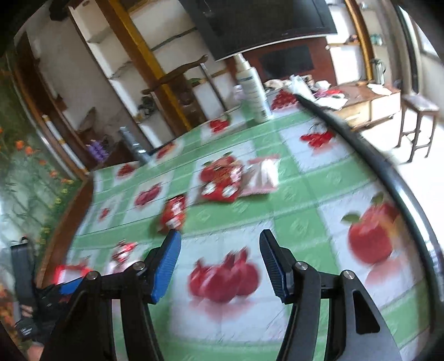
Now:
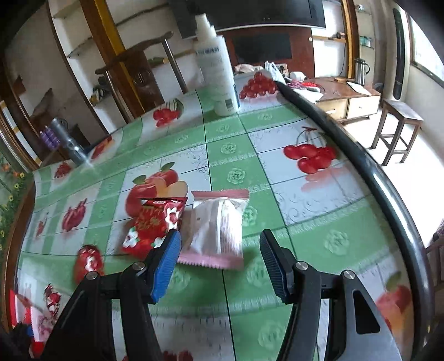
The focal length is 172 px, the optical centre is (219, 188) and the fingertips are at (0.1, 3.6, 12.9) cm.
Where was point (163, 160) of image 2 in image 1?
[223, 151]
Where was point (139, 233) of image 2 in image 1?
[215, 184]
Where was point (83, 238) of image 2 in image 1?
[162, 204]
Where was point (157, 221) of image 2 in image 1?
[227, 176]
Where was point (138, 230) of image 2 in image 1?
[214, 183]
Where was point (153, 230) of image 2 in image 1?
[225, 181]
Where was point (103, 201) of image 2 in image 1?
[179, 180]
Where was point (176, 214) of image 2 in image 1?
[240, 173]
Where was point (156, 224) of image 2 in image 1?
[227, 177]
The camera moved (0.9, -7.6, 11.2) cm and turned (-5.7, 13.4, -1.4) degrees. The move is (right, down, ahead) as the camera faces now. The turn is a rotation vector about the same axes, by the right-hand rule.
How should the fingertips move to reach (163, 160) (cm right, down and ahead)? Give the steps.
In image 1: (223, 151)
Lens distortion: small
Without the rotation = (223, 151) rotated by (5.7, -13.4, 1.4) degrees = (183, 131)
Parallax in y = 131 - 160 = -29 px
Pixels from centre = 131 - 188 = -57 px
Depth = (focal length * move down - pixels from centre * move ahead) / parallax = (172 * (-7.6) - (-57) * 11.2) / (-29) = (-1307.2 - (-638.4)) / (-29) = -668.8 / (-29) = 23.1 cm
Right of the camera ~ -8.1 cm
Down from the camera ~ -3.9 cm
From the fingertips = (right, down, depth) - fingertips = (-8.1, -3.9, 23.1) - (0.1, 3.6, 12.9) = (-8.2, -7.5, 10.2) cm
Between the fingers? no
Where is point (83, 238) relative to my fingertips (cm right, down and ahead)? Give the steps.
In image 1: (162, 204)
Lens distortion: too large to triangulate
Estimated depth ~ 18.4 cm
Right of the camera ~ -20.0 cm
Down from the camera ~ 7.5 cm
From the fingertips = (right, down, depth) - fingertips = (-20.0, 7.5, 18.4) - (0.1, 3.6, 12.9) = (-20.1, 3.9, 5.5) cm
Between the fingers? no
